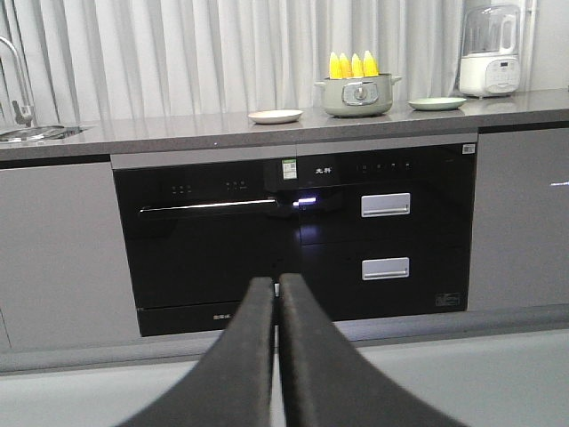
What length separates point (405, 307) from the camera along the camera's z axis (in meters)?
1.607

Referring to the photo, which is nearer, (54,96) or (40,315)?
(40,315)

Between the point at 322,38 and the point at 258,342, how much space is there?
77.88 inches

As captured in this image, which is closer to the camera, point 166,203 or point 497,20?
point 166,203

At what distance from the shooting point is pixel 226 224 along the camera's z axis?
146.8 centimetres

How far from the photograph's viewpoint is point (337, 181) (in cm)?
145.1

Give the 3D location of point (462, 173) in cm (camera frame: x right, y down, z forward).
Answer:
(62.1, -7.2, 146.1)

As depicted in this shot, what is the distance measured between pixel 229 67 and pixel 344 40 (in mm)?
509

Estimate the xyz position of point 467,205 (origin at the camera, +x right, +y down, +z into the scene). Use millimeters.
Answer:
(651, 38, 1496)

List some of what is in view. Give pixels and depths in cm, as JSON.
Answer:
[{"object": "pale plate", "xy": [275, 116], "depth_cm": 164.1}, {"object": "grey-green pot", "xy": [357, 97], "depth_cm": 146.7}, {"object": "greenish plate", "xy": [437, 103], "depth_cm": 151.5}, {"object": "sink tap", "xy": [26, 111], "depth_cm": 179.9}]

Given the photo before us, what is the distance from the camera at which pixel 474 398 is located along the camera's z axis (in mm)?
1334

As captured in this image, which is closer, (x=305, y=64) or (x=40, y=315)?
(x=40, y=315)

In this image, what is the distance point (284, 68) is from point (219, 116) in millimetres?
364

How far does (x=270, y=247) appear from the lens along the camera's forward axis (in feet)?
4.938

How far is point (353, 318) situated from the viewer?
1612mm

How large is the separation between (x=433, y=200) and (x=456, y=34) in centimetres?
86.9

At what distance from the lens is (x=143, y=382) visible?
1504 millimetres

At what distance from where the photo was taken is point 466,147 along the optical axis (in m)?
1.435
